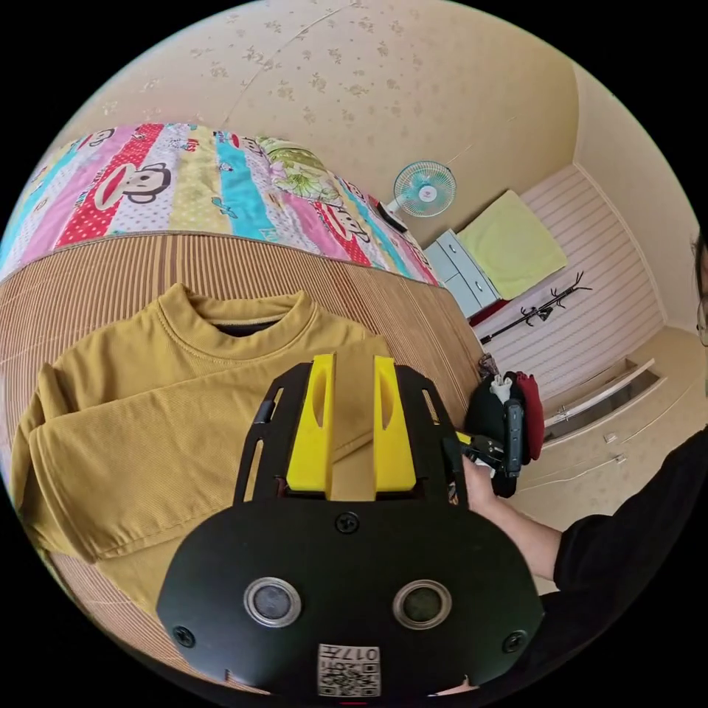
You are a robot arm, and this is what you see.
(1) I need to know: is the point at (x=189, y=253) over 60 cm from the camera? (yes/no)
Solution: no
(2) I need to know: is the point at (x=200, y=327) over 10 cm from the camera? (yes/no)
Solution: yes
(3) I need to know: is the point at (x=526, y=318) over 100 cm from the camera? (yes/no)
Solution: yes
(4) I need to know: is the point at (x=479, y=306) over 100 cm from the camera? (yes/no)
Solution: yes
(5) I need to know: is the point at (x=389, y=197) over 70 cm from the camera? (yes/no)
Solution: yes
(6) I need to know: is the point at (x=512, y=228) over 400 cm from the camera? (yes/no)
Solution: no
